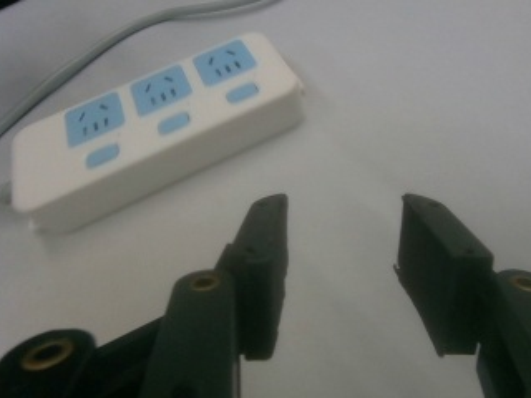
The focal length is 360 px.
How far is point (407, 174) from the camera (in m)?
0.200
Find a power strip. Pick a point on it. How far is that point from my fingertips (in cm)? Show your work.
Where the fingertips would meet: at (341, 220), depth ~ 11.2 cm
Power strip: at (118, 145), depth ~ 19.9 cm
Forward = object depth - fingertip depth = 19.9 - 11.2 = 8.7 cm
Right of the fingertips ~ -11.7 cm
Down from the fingertips ~ -3.6 cm
Distance = sqrt(forward**2 + right**2 + down**2) = sqrt(8.7**2 + (-11.7)**2 + (-3.6)**2) = 15.0 cm
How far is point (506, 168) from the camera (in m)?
0.193
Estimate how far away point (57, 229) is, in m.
0.200
